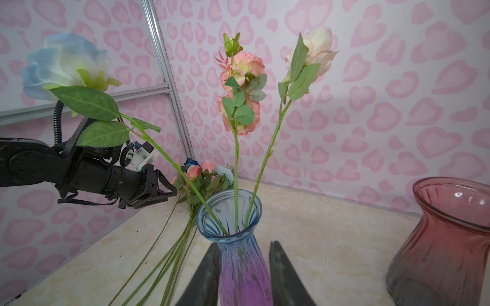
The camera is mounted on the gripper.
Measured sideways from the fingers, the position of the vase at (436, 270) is 274mm right.
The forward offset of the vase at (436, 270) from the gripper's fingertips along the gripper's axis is 81mm.
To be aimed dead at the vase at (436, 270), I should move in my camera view down.
